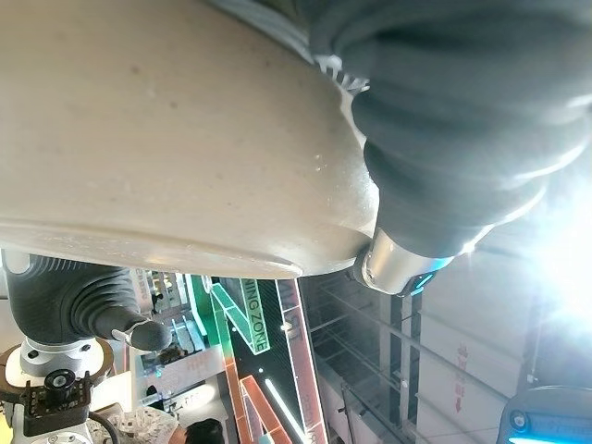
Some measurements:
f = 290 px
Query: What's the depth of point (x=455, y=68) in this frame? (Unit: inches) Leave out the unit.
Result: 2.4
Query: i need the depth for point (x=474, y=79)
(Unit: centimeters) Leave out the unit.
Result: 6.0
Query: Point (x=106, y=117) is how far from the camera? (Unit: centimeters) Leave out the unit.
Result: 5.9
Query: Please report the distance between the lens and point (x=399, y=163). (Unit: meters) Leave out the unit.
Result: 0.074
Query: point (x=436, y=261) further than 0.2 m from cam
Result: No.
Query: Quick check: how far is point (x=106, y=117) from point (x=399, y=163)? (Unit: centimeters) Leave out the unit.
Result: 6.7
